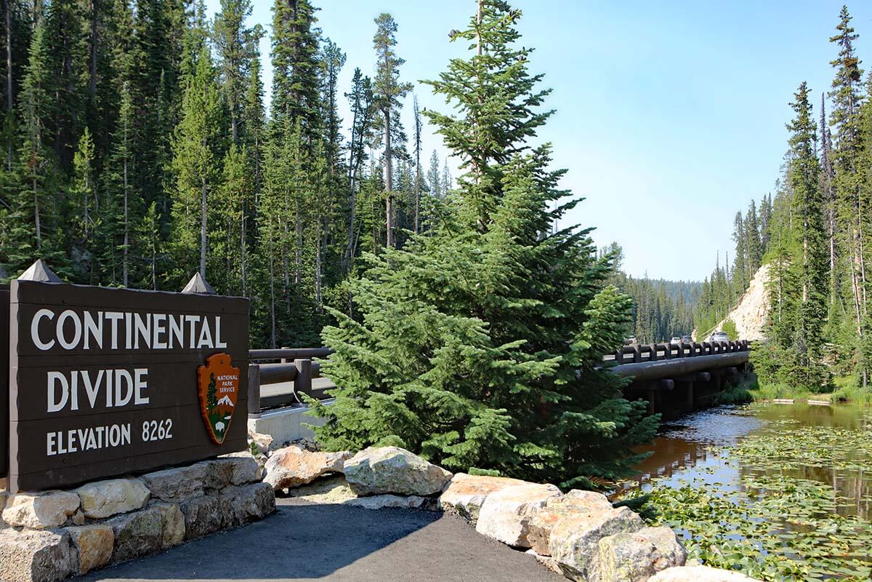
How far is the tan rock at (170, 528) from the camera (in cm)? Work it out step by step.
Edge pixels: (163, 503), (176, 545)
Actual size ≈ 36.1 cm
Apparent size = √((176 - 163)² + (545 - 503)²) = 44 px
Focal length ≈ 670 px
Distance from the camera = focal length · actual size / apparent size = 670 · 36.1 / 44 = 549.7 cm
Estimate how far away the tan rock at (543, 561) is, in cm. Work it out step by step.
Edge pixels: (527, 549), (563, 574)
Actual size ≈ 34.3 cm
Apparent size = √((563 - 527)² + (574 - 549)²) = 44 px
Distance from the camera = focal length · actual size / apparent size = 670 · 34.3 / 44 = 522.3 cm
